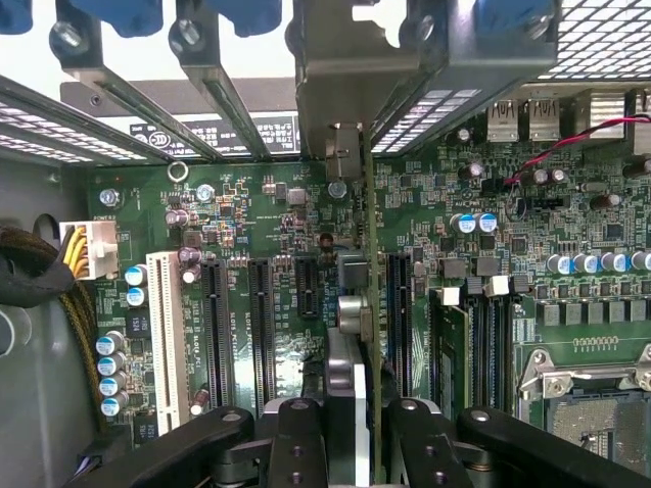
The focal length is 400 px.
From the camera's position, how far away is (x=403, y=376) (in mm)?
179

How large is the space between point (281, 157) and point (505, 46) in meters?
0.115

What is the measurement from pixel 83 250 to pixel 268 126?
0.298 feet

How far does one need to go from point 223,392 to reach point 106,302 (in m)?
0.066

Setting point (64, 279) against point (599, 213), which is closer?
point (64, 279)

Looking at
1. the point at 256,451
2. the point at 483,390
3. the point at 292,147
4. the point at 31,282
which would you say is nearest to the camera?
the point at 256,451

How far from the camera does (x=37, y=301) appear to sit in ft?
0.409

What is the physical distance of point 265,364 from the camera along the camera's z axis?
0.181 m

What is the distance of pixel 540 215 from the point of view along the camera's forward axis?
0.606 ft

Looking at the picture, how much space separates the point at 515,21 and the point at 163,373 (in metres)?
0.170

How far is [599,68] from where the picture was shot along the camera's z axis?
135 mm

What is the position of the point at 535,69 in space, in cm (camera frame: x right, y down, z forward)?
(3.9, -3.3, 7.5)

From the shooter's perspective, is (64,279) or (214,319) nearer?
(64,279)

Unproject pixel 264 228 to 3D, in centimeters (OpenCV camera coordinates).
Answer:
(-2.7, -0.7, 17.9)

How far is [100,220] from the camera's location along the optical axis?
17.5cm

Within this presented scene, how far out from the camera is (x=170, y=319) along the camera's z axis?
0.168 metres

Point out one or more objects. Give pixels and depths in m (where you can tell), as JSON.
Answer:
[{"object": "gpu", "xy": [351, 337]}, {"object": "green motherboard", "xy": [265, 225], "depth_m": 0.179}]

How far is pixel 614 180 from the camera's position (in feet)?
0.608
